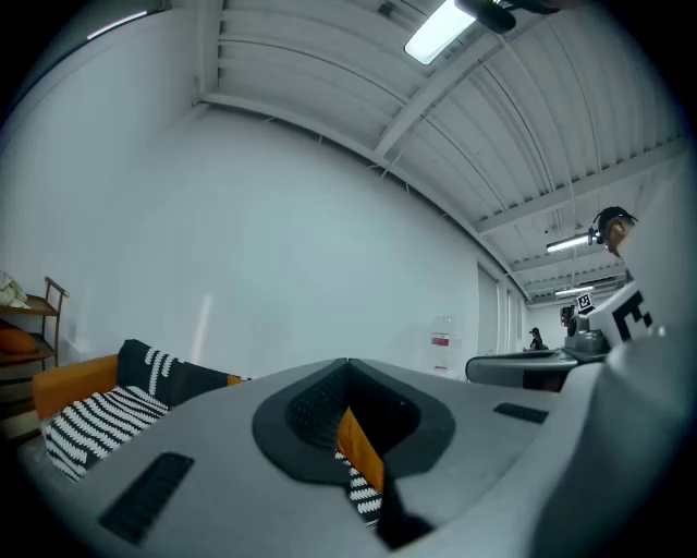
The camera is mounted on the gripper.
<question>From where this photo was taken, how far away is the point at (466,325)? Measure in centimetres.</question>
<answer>About 205.9 centimetres.</answer>
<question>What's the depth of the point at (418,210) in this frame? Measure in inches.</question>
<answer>About 78.8 inches.</answer>
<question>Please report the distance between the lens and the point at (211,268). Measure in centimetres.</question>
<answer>About 86.8 centimetres.</answer>
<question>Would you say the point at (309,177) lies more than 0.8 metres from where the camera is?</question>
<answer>Yes.</answer>
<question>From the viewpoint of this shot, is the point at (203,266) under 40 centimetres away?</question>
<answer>No.</answer>
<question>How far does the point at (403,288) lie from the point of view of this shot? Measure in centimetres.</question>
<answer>About 157.8 centimetres.</answer>
